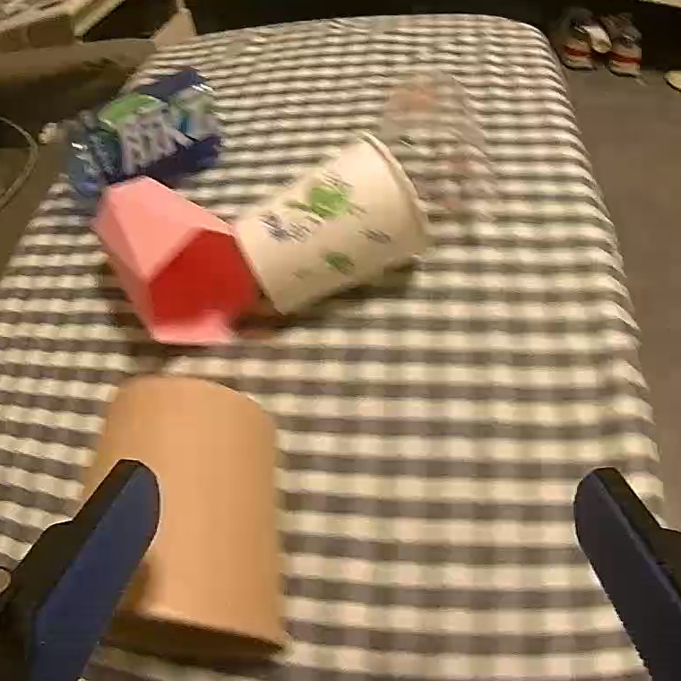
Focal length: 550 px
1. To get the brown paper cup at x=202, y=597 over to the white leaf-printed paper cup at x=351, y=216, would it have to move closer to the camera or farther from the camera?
farther
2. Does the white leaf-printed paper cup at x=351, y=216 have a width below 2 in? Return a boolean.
false
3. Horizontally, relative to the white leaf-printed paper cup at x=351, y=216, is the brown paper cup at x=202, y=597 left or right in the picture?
left
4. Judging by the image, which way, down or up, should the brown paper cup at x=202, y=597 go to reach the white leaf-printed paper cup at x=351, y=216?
up
